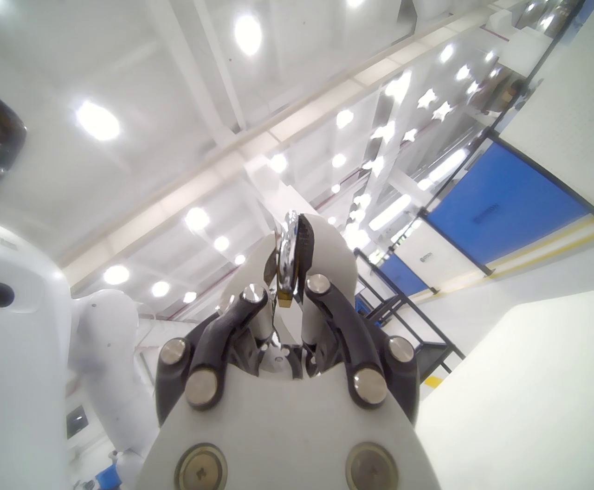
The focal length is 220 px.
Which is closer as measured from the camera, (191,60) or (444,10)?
(191,60)

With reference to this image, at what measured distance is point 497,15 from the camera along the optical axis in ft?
9.670

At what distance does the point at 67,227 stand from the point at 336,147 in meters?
3.946

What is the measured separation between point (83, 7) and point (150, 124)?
1009 millimetres

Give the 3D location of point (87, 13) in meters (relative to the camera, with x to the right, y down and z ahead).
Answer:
(-1.562, -1.645, 1.434)

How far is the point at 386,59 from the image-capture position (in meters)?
3.010

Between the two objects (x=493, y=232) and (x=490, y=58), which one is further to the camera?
(x=490, y=58)

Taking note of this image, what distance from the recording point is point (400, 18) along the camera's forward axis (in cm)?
302.4

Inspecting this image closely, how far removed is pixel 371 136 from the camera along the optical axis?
4363 mm

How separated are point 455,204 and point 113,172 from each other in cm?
390.4

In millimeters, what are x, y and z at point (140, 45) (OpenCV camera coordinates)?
(-1333, -1614, 1780)

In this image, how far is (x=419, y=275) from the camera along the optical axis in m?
3.829

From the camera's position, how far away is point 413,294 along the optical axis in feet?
13.430

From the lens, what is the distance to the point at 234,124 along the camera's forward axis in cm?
288.9

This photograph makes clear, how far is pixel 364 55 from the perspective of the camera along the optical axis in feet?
10.279

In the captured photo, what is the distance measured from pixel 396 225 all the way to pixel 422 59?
344.4cm

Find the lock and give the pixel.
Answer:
(287, 260)

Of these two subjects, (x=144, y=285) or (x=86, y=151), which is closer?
(x=86, y=151)
